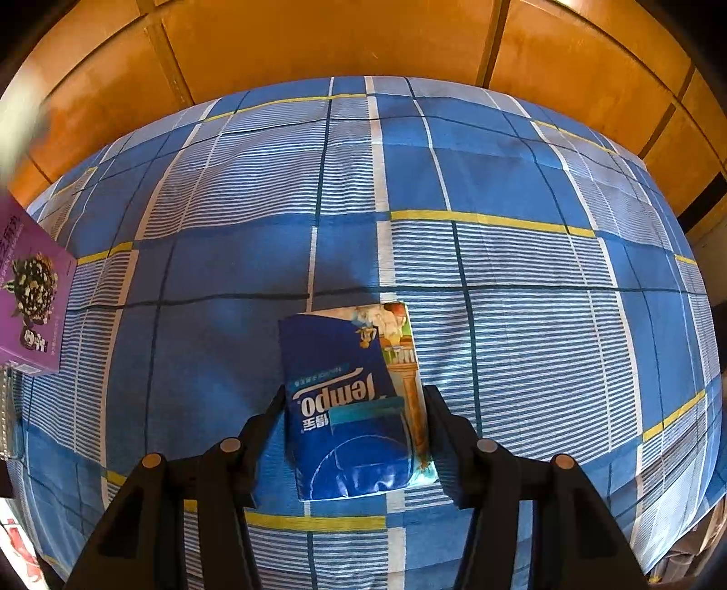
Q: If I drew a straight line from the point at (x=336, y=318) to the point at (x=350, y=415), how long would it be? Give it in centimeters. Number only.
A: 4.0
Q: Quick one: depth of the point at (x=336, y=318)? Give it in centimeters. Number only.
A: 11.4
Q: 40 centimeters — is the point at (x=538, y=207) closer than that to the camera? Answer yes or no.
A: yes
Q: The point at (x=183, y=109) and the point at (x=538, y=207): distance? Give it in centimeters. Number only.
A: 43.4
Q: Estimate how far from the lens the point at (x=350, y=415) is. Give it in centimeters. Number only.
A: 9.5
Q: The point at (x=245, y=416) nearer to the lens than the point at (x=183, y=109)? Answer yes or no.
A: yes
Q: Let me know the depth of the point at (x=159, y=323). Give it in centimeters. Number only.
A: 14.1
